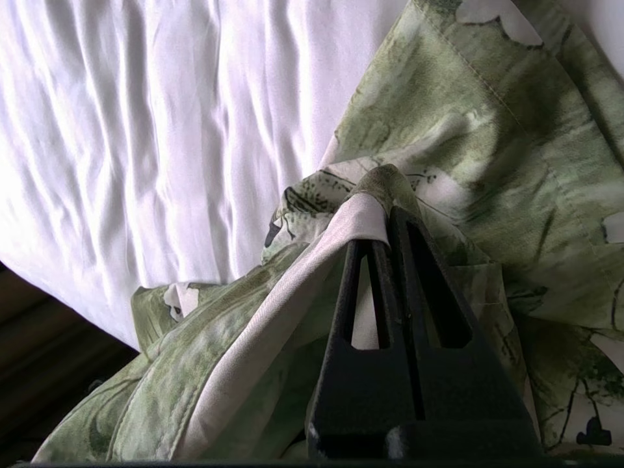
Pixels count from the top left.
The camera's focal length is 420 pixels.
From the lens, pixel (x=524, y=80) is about 0.15 meters away.
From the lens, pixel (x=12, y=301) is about 1.40 meters away.
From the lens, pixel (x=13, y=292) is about 1.41 meters away.
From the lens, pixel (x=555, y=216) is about 0.17 meters away.
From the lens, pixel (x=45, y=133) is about 0.41 meters away.
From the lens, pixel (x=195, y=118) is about 0.28 meters away.
